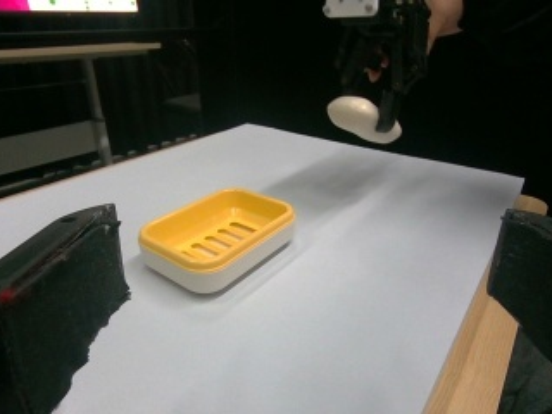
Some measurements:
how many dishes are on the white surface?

There is one dish on the white surface.

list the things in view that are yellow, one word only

Dish

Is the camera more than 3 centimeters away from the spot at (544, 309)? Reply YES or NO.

YES

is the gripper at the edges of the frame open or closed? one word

Open

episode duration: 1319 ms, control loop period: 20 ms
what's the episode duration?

The episode duration is 1319 ms.

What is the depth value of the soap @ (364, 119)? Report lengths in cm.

About 37.4 centimeters.

